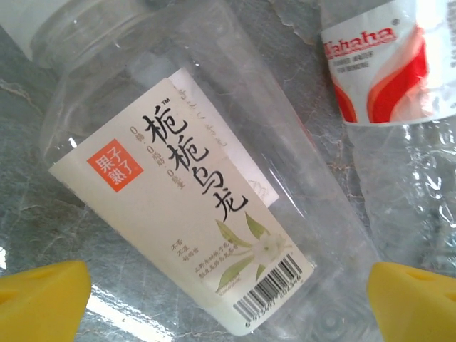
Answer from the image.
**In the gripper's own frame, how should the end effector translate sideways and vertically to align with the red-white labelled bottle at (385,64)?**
right 6.3 cm / up 6.2 cm

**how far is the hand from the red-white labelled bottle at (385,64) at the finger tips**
about 10.2 cm

